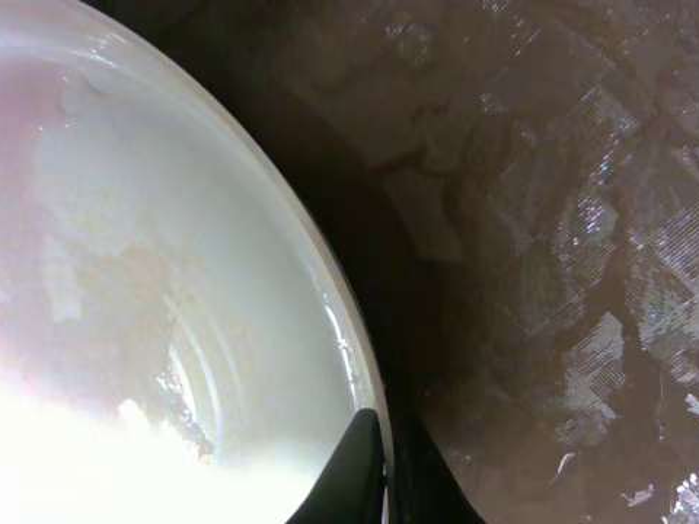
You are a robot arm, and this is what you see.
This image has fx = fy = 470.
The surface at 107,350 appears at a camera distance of 12.1 cm.
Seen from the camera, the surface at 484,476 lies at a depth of 9.7 cm.
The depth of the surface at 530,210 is 8.2 cm.
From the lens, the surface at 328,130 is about 9.3 cm away.
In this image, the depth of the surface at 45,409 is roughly 13.4 cm.
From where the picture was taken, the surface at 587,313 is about 8.3 cm away.
